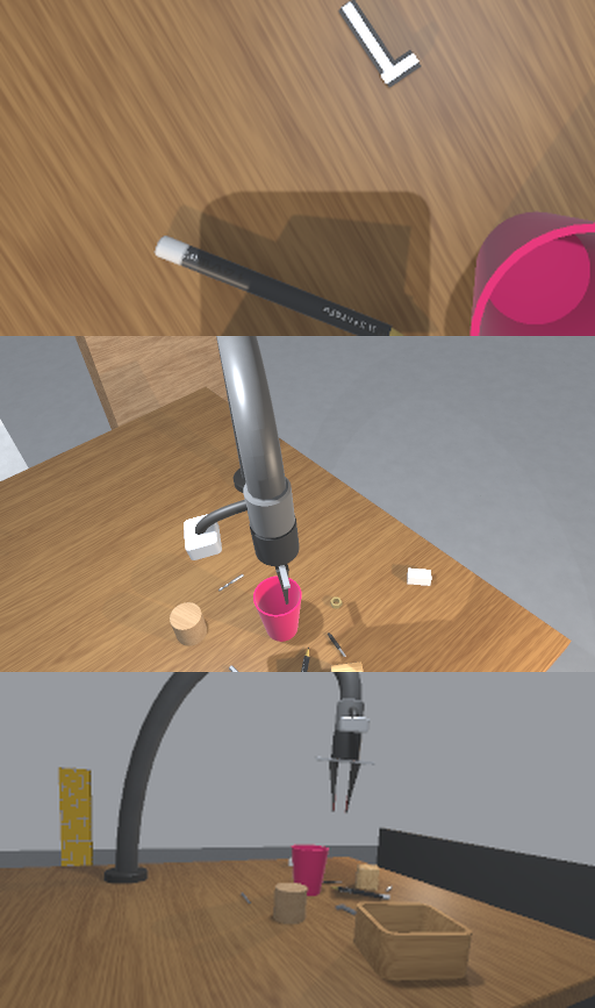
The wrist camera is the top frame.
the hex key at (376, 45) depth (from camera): 32 centimeters.
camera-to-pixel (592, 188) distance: 32 centimeters.
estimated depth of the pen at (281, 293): 34 centimeters.
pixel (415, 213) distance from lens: 34 centimeters.
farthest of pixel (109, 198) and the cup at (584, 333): Pixel (109, 198).
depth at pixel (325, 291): 35 centimeters.
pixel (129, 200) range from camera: 36 centimeters.
